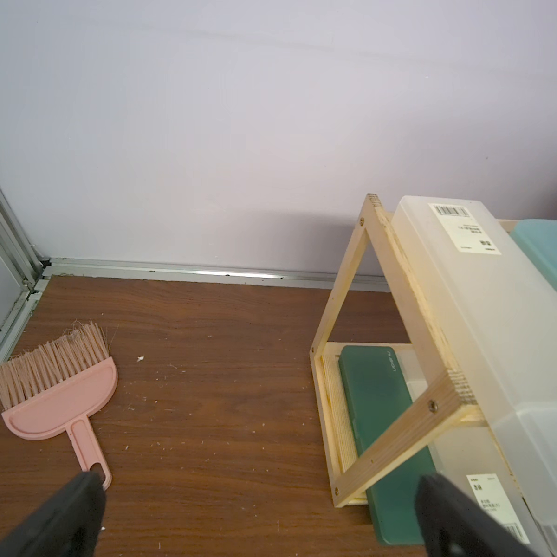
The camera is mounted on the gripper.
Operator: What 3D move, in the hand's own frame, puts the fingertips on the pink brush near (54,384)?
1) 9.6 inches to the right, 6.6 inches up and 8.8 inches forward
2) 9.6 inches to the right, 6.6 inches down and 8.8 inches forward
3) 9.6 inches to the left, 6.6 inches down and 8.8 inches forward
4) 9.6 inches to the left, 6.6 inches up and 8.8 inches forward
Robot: 3)
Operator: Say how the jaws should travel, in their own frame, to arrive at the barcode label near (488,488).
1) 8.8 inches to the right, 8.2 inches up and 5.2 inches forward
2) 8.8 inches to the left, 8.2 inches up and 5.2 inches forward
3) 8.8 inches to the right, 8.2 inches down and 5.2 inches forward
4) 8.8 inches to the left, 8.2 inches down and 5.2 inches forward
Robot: 3)
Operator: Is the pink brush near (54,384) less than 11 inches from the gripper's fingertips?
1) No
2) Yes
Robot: 1)
